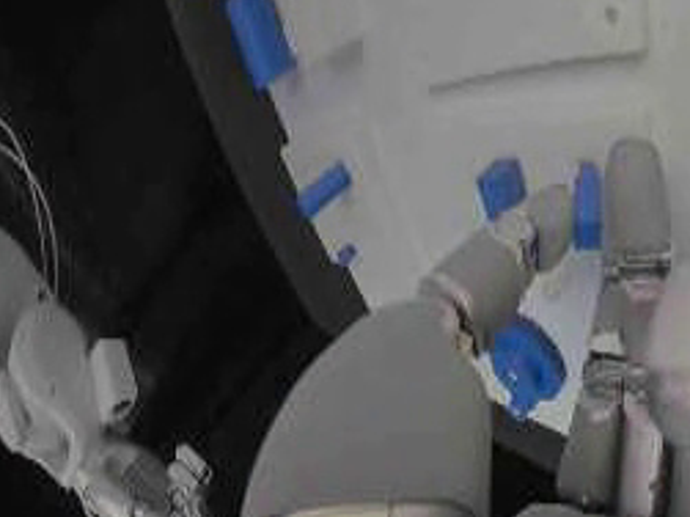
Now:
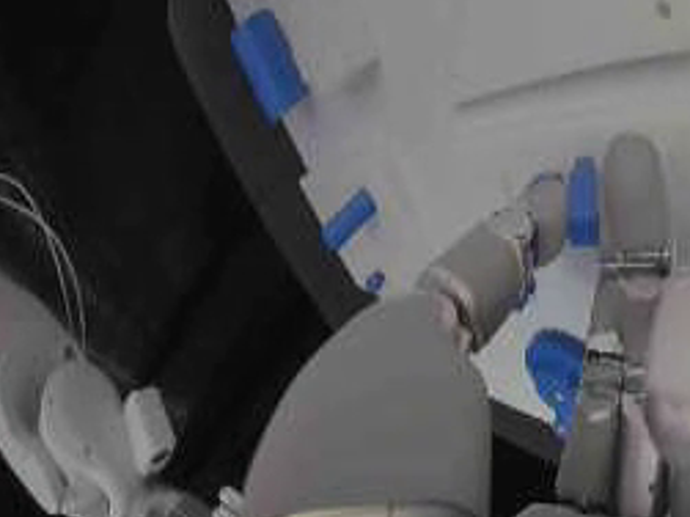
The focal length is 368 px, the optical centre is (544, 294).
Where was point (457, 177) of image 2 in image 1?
[427, 156]
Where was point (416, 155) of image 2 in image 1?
[391, 133]
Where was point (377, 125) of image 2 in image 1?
[357, 101]
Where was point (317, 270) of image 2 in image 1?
[291, 240]
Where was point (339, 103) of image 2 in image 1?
[322, 77]
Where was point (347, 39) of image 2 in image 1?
[334, 18]
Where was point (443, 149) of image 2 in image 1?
[416, 130]
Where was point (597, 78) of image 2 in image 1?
[554, 73]
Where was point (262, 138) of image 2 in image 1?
[247, 106]
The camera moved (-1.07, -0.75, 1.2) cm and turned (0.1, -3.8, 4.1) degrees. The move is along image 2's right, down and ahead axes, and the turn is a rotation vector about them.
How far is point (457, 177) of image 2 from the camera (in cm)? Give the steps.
Same point in image 1: (427, 156)
Lens distortion: too large to triangulate
Estimated depth: about 18.3 cm
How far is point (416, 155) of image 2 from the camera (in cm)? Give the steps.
Same point in image 1: (391, 133)
Lens distortion: too large to triangulate
Estimated depth: about 19.2 cm
